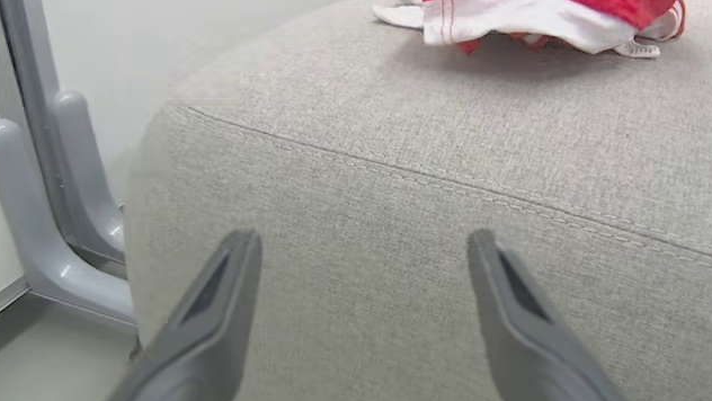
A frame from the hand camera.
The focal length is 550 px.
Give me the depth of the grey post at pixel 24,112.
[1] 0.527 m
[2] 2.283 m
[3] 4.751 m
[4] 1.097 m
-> [1]
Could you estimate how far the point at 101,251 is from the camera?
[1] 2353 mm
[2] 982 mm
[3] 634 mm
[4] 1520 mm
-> [3]
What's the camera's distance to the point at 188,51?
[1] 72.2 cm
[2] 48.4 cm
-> [1]
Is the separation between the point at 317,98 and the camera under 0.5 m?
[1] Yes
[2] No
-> [1]
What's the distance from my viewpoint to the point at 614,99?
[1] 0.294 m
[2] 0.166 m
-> [1]
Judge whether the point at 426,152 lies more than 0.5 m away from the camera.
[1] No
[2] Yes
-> [1]
